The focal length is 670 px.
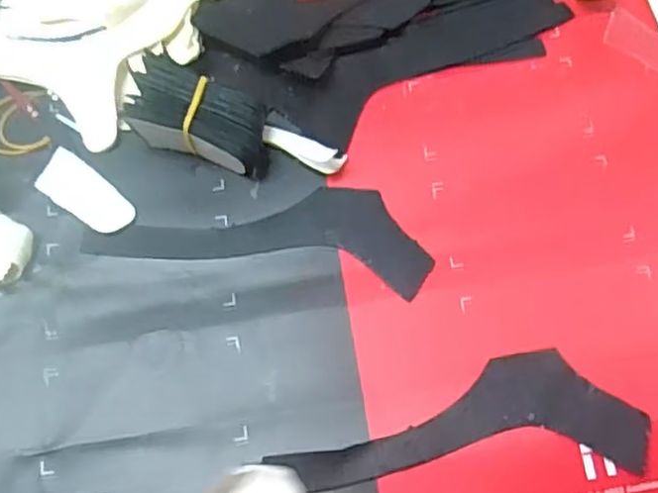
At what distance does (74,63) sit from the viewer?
41.3 centimetres

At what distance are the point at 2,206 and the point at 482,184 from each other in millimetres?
271

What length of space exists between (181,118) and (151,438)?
0.548 ft

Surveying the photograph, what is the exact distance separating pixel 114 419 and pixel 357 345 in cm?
12.7

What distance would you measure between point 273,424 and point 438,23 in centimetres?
26.0

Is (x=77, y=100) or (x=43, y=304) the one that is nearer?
(x=43, y=304)

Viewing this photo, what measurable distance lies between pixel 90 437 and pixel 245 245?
0.124m

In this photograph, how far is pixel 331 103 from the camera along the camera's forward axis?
399 millimetres

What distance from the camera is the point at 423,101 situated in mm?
399

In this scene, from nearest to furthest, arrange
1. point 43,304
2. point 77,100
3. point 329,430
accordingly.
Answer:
point 329,430 → point 43,304 → point 77,100

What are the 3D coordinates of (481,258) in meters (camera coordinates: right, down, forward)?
(0.082, 0.007, 0.360)

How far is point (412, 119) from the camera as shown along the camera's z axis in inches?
15.55

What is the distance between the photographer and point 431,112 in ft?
1.301

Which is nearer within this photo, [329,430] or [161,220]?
[329,430]

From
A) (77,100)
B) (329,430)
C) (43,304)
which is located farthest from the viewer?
(77,100)

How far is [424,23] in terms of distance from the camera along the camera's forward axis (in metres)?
0.414

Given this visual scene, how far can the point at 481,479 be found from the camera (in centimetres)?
30.9

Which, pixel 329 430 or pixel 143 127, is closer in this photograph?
pixel 329 430

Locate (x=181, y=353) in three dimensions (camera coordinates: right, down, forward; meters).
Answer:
(-0.076, 0.055, 0.348)

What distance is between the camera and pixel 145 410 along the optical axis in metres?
0.340

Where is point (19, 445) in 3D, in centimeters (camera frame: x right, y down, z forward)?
(-15.2, 9.8, 33.5)

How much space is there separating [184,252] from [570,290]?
0.209 meters

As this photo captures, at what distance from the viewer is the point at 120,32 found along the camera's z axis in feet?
1.382
